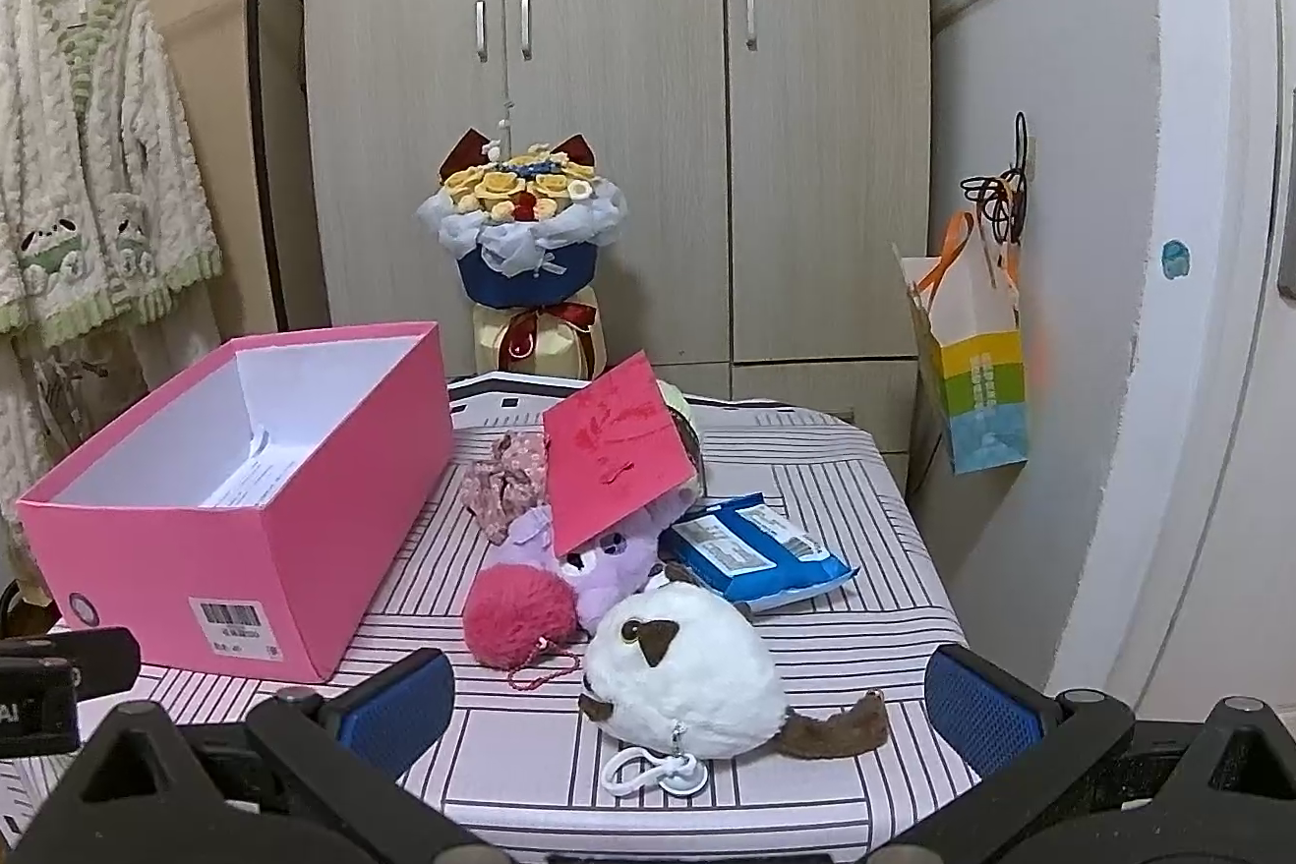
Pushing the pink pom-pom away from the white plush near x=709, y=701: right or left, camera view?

left

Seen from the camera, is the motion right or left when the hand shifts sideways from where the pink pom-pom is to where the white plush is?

right

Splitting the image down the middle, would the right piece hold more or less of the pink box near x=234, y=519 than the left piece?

less

